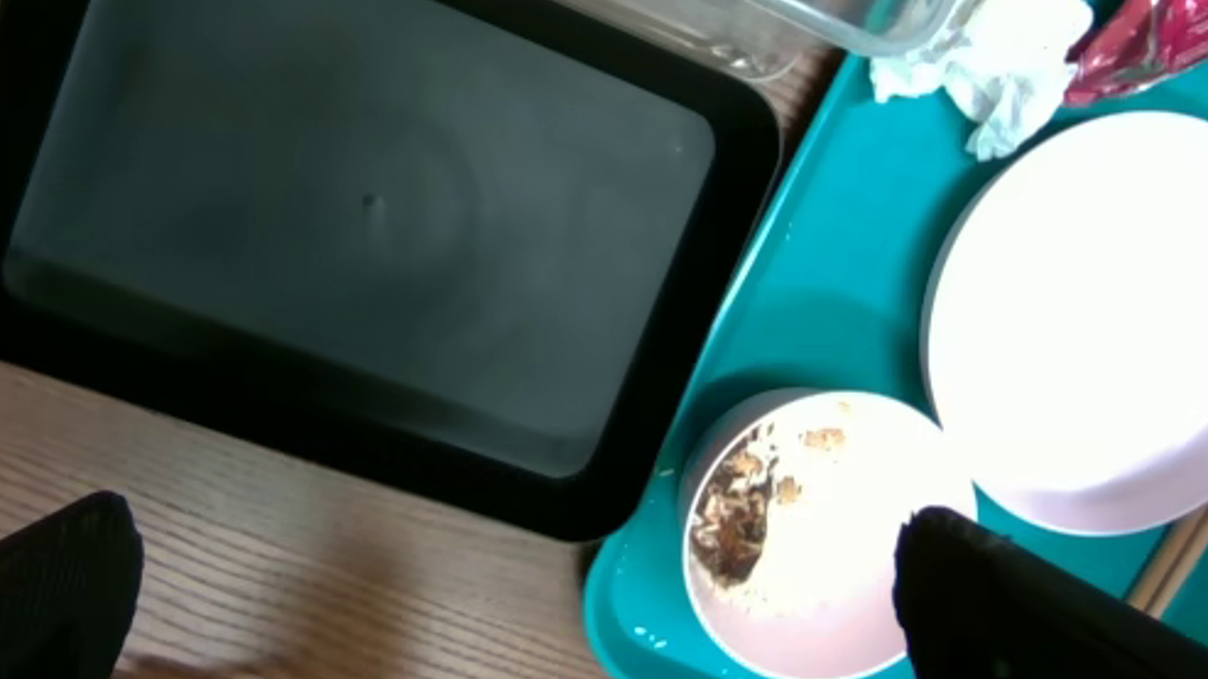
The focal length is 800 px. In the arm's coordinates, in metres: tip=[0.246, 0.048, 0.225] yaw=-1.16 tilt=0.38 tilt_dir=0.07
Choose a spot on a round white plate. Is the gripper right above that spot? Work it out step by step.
Round white plate: at (1116, 314)
Going straight down, the gripper lands at: (444, 283)
Gap right in the image ~ 0.302 m
Gap up in the image ~ -0.015 m
Image right, in the arm's axes = (cos(yaw), sin(yaw)) = (cos(-1.16), sin(-1.16)) = (0.399, -0.917)
Image up, in the arm's axes = (-sin(yaw), cos(yaw)) = (0.917, 0.399)
Move = gap right * image right + gap up * image up = 0.302 * (0.399, -0.917) + (-0.015) * (0.917, 0.399) = (0.107, -0.283) m
Goal = tip + move = (0.246, 0.048) + (0.107, -0.283) = (0.353, -0.235) m
Distance to move = sqrt(0.107**2 + (-0.283)**2) = 0.303 m
Lined up (within 0.02 m)? 0.303 >= 0.02, so no
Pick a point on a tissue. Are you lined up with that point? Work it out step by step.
Tissue: at (996, 57)
Going straight down, the gripper lands at: (444, 283)
Gap right in the image ~ 0.216 m
Gap up in the image ~ 0.092 m
Image right, in the arm's axes = (cos(yaw), sin(yaw)) = (cos(-1.16), sin(-1.16)) = (0.399, -0.917)
Image up, in the arm's axes = (-sin(yaw), cos(yaw)) = (0.917, 0.399)
Move = gap right * image right + gap up * image up = 0.216 * (0.399, -0.917) + 0.092 * (0.917, 0.399) = (0.171, -0.161) m
Goal = tip + move = (0.246, 0.048) + (0.171, -0.161) = (0.417, -0.113) m
Distance to move = sqrt(0.171**2 + (-0.161)**2) = 0.235 m
Lined up (within 0.02 m)? 0.235 >= 0.02, so no
